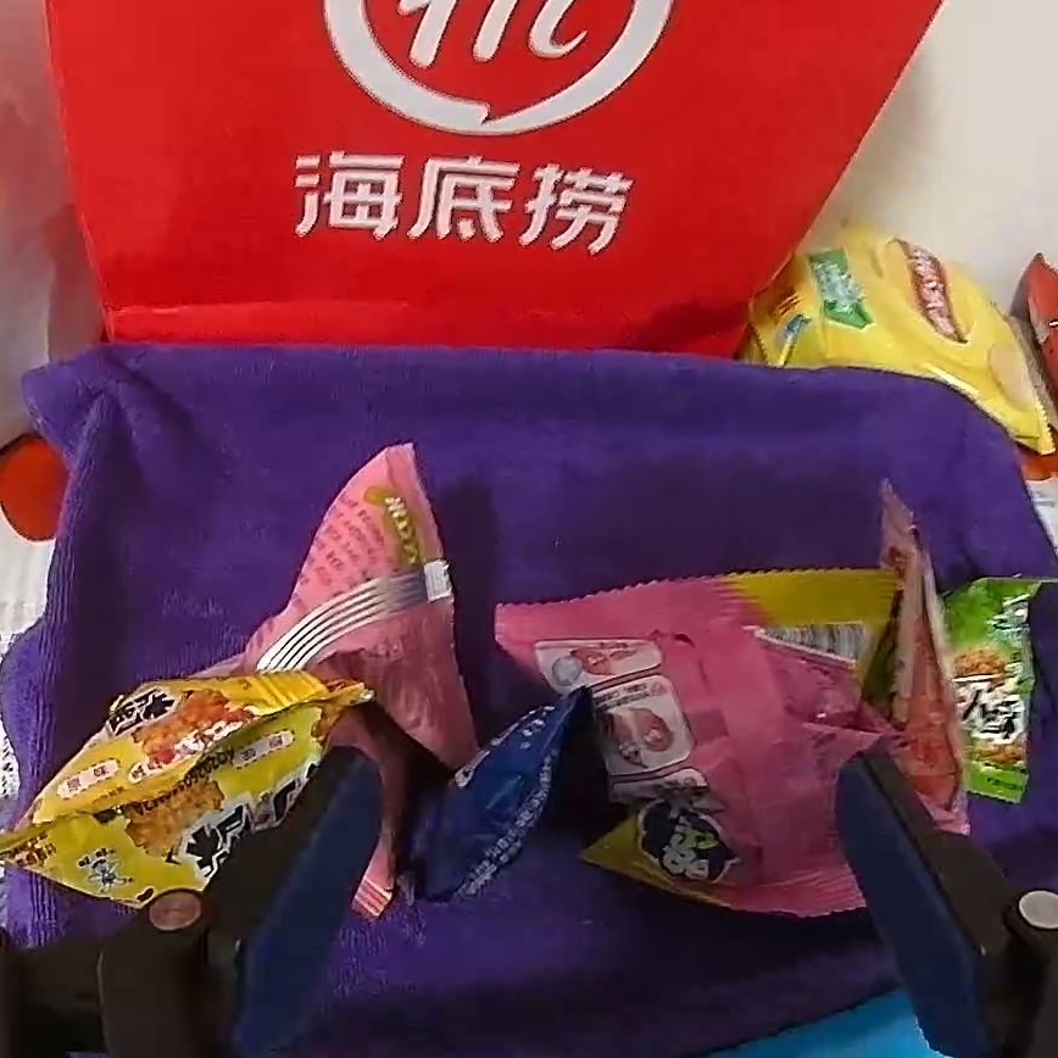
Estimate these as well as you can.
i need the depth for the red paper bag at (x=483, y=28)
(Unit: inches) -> 6 in
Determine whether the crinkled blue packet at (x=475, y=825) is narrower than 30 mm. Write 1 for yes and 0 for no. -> 1
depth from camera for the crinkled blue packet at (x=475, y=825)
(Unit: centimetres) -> 15 cm
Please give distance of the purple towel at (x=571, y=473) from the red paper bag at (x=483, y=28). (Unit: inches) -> 6 in
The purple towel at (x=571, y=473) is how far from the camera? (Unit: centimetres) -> 25 cm
